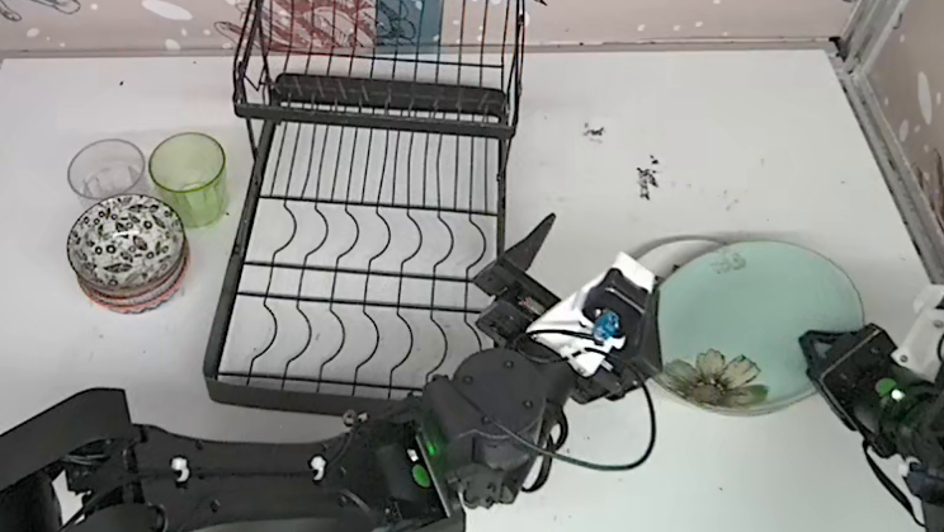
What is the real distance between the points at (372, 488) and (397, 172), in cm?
53.8
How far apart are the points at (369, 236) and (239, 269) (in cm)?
14.9
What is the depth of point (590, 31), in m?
1.250
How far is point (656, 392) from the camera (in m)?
0.898
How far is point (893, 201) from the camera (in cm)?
109.4
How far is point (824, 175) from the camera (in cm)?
110.3
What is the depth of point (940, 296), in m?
0.764
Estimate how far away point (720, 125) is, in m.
1.150
